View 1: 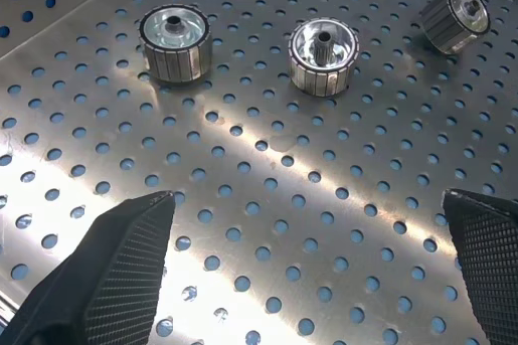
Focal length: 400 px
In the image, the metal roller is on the left.
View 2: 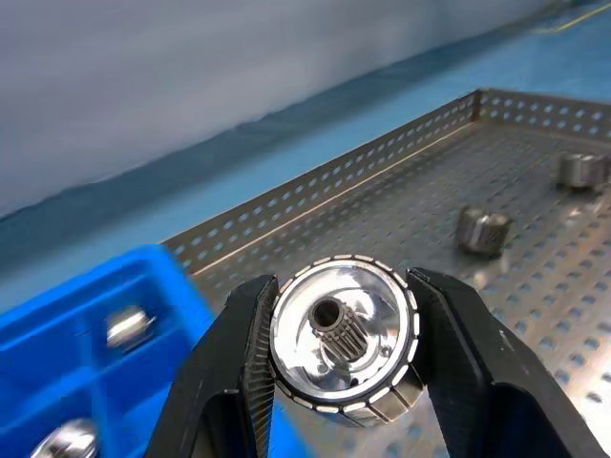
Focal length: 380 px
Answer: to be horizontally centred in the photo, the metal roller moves left.
